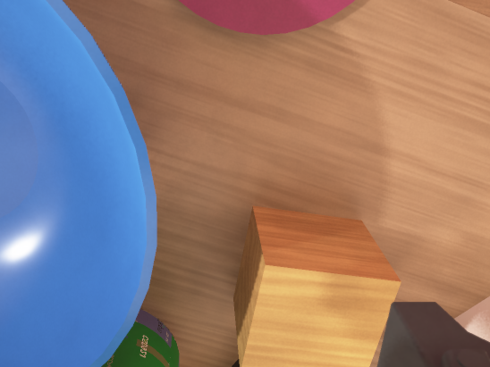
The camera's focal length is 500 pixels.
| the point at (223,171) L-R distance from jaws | 1.6 cm right |
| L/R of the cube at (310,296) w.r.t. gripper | Right |
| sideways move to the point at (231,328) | 2.1 cm right |
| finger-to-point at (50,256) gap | 12.2 cm |
